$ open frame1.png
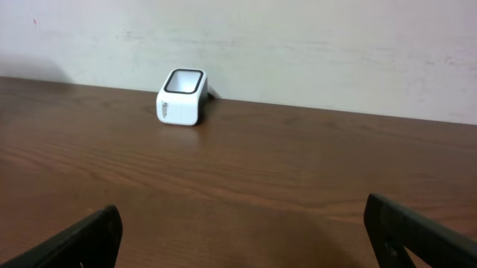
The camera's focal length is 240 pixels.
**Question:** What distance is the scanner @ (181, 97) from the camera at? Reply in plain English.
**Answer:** Roughly 47.7 centimetres from the viewpoint.

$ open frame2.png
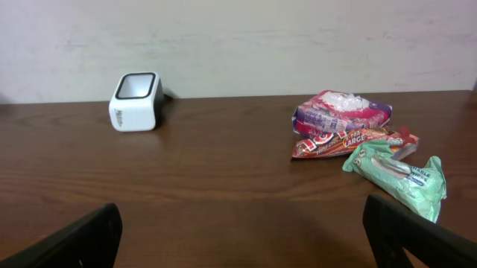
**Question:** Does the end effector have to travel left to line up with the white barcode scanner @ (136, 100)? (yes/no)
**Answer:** Yes

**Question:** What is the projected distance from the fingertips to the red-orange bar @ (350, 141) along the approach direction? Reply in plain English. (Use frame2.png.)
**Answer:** 24.1 centimetres in the pointing direction.

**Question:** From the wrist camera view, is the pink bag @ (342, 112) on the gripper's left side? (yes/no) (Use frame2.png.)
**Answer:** No

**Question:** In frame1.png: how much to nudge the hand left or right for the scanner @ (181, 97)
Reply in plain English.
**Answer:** Roughly 11.1 centimetres left for the scanner @ (181, 97).

